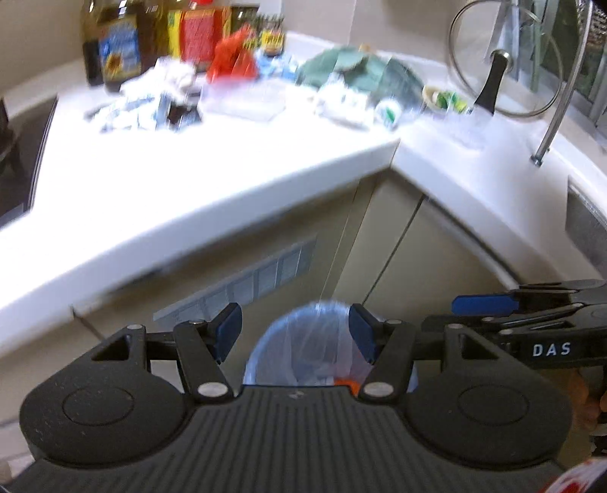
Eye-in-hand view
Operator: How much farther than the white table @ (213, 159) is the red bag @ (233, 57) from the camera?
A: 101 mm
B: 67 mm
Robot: B
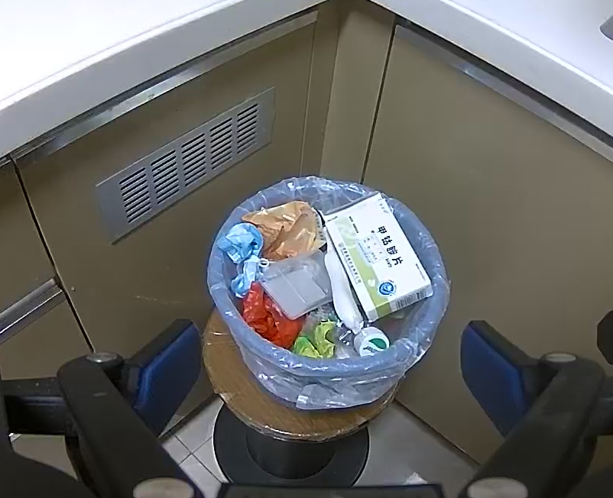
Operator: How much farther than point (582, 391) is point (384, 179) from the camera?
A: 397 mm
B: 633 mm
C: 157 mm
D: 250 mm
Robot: B
